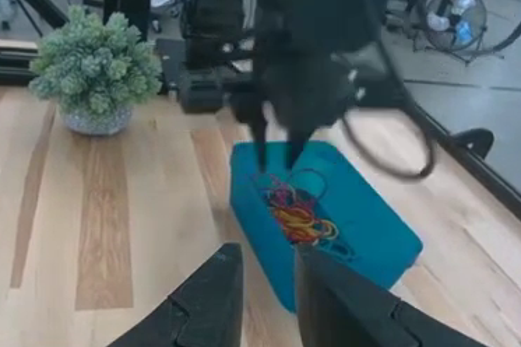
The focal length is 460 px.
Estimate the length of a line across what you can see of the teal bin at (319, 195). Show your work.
Real size ≈ 13.6 cm
Edges: (253, 245), (371, 186)
Apparent size = √((371 − 253)² + (245 − 186)²) = 132 px
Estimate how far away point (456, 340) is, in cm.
6.3
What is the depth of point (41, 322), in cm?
34.7
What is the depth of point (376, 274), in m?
0.391
